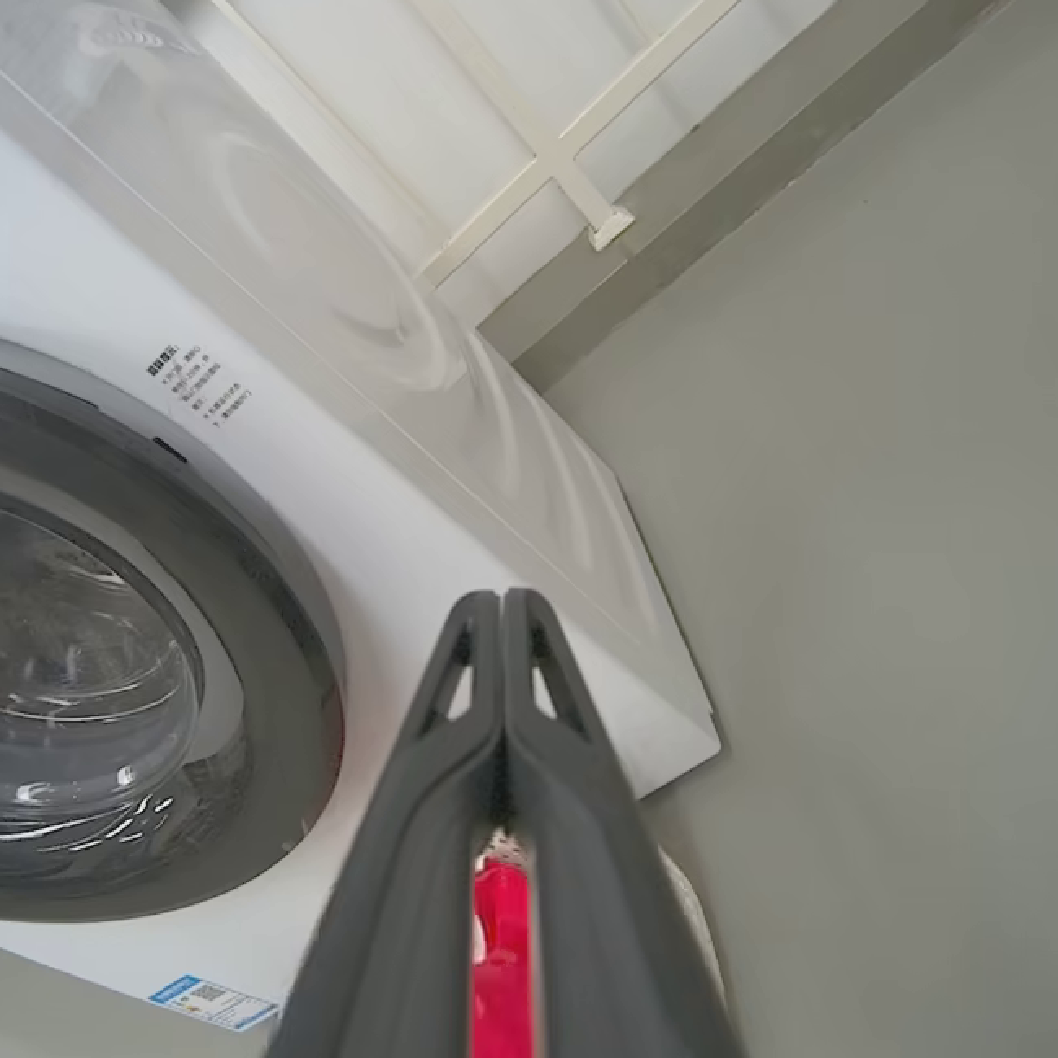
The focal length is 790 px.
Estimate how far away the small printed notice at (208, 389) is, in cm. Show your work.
Real size: about 4.8 cm
Endpoints: (164, 349), (235, 413)
Size in the image = sqrt((235 - 164)^2 + (413 - 349)^2) = 96 px
Depth = focal length * real size / size in the image = 790 * 4.8 / 96 = 39.5 cm
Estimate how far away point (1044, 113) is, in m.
0.792
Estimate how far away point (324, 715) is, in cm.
48.0
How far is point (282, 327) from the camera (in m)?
0.444
